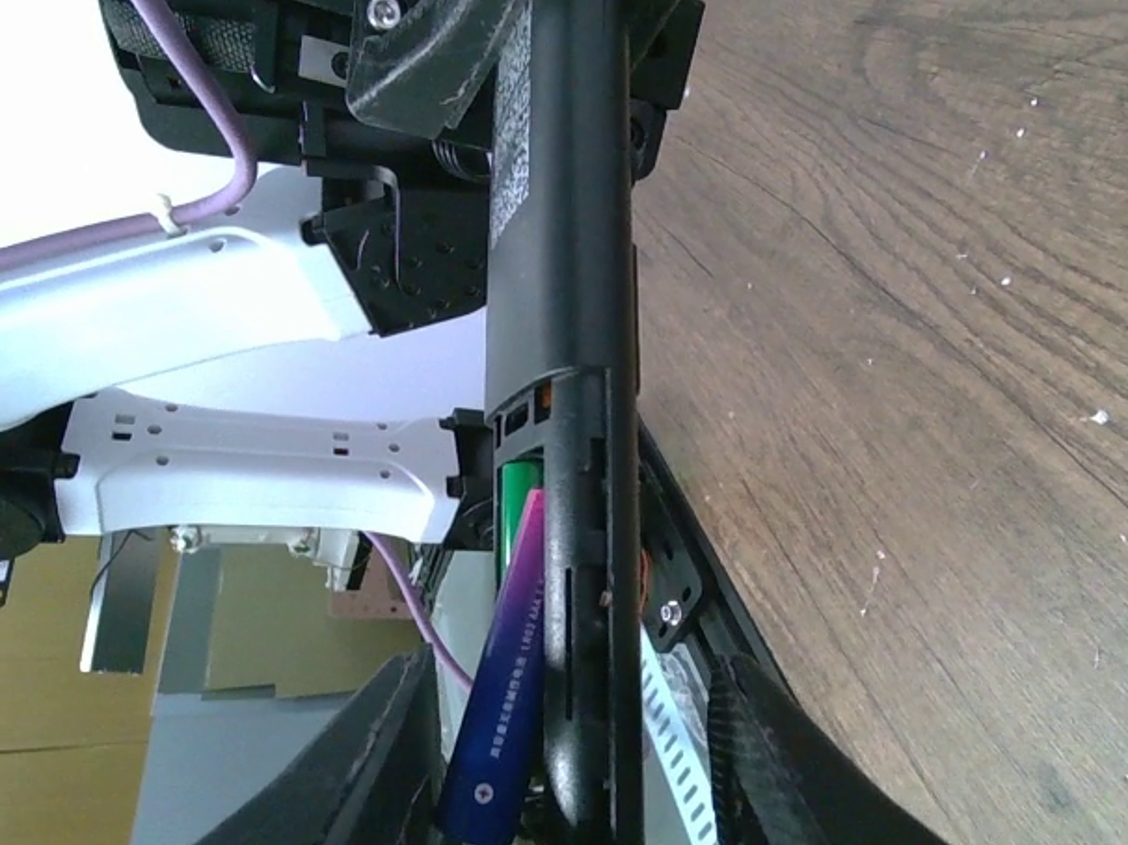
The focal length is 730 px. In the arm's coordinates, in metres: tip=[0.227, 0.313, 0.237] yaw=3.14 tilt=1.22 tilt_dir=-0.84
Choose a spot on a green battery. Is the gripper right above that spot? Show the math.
Green battery: at (518, 475)
Spot straight below the gripper: (604, 695)
Offset right in the picture ≈ -0.003 m
Offset up in the picture ≈ 0.029 m
Picture right, in the arm's axes = (cos(yaw), sin(yaw)) = (cos(3.14), sin(3.14)) = (-1.000, 0.002)
Picture up, in the arm's axes = (-sin(yaw), cos(yaw)) = (-0.002, -1.000)
Move = offset right * picture right + offset up * picture up = -0.003 * (-1.000, 0.002) + 0.029 * (-0.002, -1.000) = (0.003, -0.029) m
Target = tip + move = (0.227, 0.313) + (0.003, -0.029) = (0.230, 0.284) m
Distance to move = sqrt(0.003^2 + (-0.029)^2) = 0.029 m
Lined up (within 0.02 m)? 0.029 >= 0.02, so no
